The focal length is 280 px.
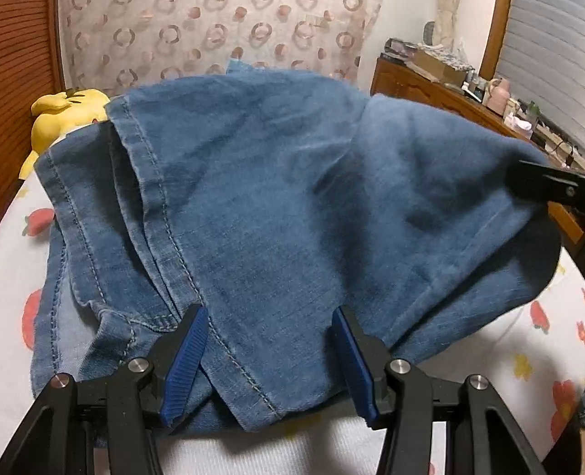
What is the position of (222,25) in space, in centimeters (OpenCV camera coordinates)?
(-43.4, -143.1, 145.4)

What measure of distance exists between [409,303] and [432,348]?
0.077 ft

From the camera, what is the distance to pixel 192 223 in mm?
123

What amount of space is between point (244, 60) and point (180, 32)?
51.0 centimetres

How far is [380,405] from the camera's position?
0.063 meters

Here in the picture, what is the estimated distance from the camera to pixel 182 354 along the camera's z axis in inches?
3.01

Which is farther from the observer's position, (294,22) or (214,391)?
(294,22)

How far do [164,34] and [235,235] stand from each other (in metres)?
1.995

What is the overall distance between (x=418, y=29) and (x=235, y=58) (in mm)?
1533

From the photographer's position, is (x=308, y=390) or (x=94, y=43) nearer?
(x=308, y=390)

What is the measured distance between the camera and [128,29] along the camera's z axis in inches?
48.81

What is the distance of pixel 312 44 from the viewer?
168.8 cm

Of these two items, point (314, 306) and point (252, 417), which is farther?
point (314, 306)

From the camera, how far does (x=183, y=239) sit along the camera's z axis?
119 millimetres

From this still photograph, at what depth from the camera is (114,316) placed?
95 mm

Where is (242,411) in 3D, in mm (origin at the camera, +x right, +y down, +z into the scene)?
(-17, 64, 89)

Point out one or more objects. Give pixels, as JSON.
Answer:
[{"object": "patterned lace curtain", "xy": [221, 14]}]

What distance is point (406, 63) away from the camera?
1.622 m
